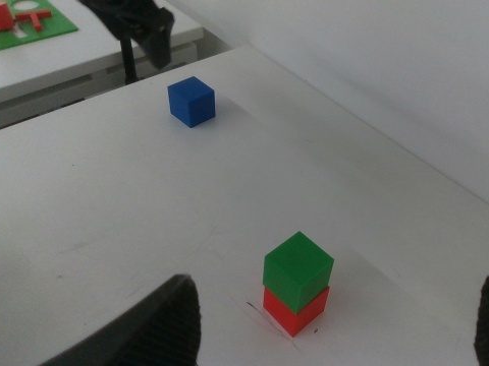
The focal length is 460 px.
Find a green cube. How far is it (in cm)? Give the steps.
Position in the image: (297, 270)
Edges: (274, 293), (319, 248)
Size in the image = √((319 - 274)² + (293 - 248)²) = 64 px
Real size ≈ 6.7 cm
Distance from the camera = focal length × real size / size in the image = 460 × 6.7 / 64 = 48.2 cm
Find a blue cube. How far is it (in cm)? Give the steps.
Position in the image: (191, 95)
Edges: (170, 110), (214, 93)
Size in the image = √((214 - 170)² + (110 - 93)²) = 47 px
Real size ≈ 7.8 cm
Distance from the camera = focal length × real size / size in the image = 460 × 7.8 / 47 = 76.3 cm
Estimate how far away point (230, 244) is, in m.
0.583
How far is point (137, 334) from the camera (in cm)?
8.4
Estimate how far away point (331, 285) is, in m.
0.559
